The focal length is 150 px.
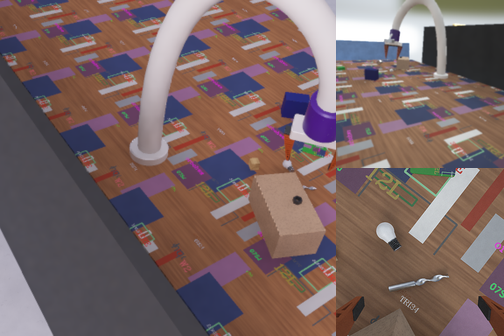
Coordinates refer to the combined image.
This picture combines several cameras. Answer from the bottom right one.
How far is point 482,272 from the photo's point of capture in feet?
0.60

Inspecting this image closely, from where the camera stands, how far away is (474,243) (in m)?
0.18

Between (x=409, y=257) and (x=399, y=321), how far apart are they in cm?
7.0

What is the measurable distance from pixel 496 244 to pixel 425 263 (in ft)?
0.29

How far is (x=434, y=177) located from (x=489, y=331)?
19.6 cm

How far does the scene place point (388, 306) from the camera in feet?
0.59

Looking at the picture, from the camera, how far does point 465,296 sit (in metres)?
0.18

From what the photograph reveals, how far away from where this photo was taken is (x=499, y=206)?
0.18m

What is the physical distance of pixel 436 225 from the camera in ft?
0.59

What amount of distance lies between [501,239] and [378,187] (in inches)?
6.27

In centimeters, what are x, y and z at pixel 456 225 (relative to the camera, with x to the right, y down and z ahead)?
(4.4, -3.2, 18.2)

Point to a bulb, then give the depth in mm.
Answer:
[388,235], 162 mm

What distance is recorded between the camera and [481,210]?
0.18m

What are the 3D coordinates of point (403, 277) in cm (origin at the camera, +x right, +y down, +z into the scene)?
(-2.0, 3.0, 18.0)

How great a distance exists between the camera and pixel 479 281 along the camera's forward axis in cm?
18.2
